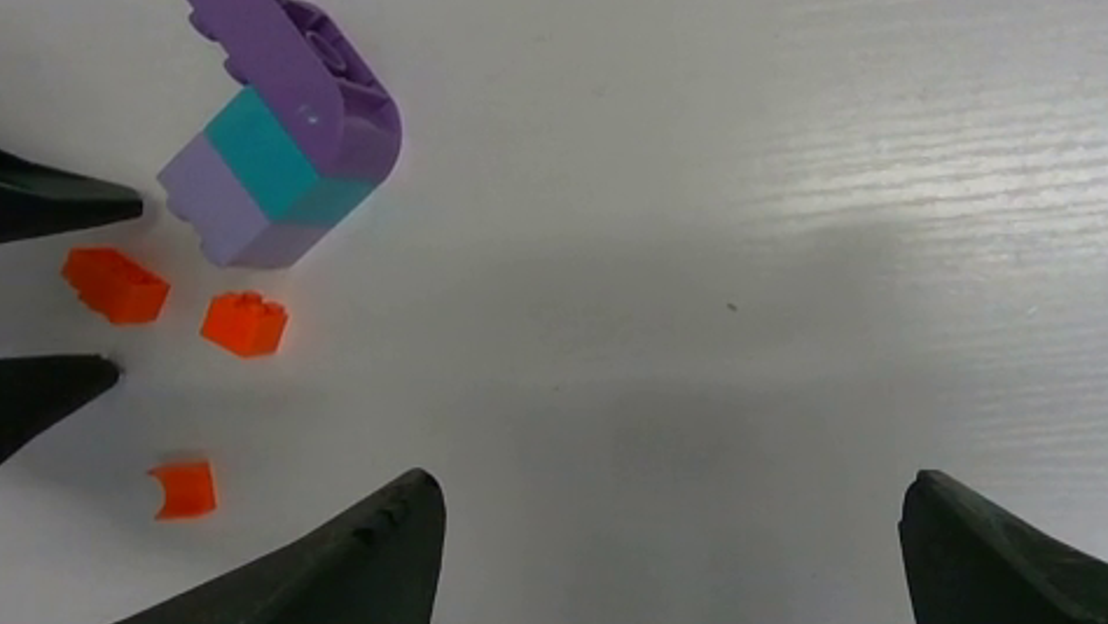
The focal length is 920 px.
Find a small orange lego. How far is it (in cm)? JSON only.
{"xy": [241, 323], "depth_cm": 26.4}
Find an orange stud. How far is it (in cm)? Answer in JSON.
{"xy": [190, 494], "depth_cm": 28.5}
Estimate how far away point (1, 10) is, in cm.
28.2
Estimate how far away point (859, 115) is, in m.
0.242
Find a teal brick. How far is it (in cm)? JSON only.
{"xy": [293, 195], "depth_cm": 23.9}
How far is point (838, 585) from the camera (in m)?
0.257
